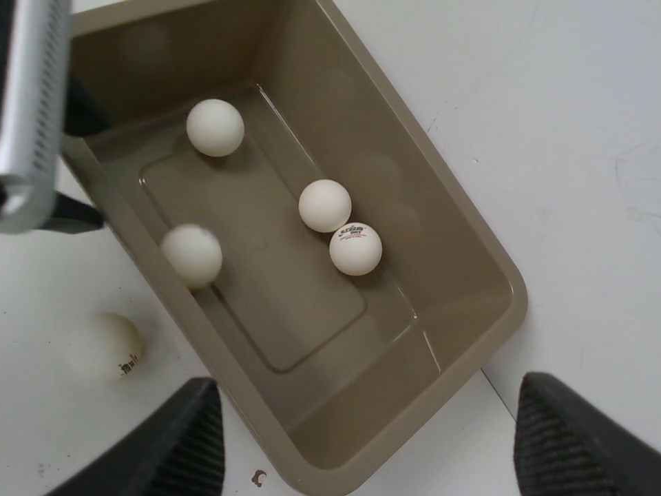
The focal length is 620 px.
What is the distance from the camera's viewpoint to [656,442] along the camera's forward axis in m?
0.433

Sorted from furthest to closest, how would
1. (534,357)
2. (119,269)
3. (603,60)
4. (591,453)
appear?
(534,357) > (119,269) > (603,60) > (591,453)

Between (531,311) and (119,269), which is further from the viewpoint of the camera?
(531,311)

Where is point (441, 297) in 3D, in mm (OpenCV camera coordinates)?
(86, 39, 480)

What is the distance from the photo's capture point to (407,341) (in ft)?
1.583

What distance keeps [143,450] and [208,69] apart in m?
0.416

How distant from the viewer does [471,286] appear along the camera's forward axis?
1.502 feet

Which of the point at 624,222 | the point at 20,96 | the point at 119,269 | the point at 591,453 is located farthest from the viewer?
the point at 119,269

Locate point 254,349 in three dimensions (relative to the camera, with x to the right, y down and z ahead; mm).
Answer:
(-52, 70, 430)

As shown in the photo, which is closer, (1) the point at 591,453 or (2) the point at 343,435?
(1) the point at 591,453

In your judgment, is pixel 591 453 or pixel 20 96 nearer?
pixel 591 453

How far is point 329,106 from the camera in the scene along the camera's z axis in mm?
481

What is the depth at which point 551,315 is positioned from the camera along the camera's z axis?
450 millimetres

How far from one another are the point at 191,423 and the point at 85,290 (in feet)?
1.075

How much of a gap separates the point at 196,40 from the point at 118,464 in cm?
39.0

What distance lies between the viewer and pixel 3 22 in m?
0.181

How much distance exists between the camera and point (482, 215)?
1.498ft

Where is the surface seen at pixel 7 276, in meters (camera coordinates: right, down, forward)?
(-0.192, 0.017, 0.380)

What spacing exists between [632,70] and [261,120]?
0.902 feet

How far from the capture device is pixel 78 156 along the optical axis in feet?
1.085

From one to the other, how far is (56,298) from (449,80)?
0.291 meters

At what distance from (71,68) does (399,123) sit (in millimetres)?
214

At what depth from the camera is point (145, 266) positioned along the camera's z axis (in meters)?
0.325
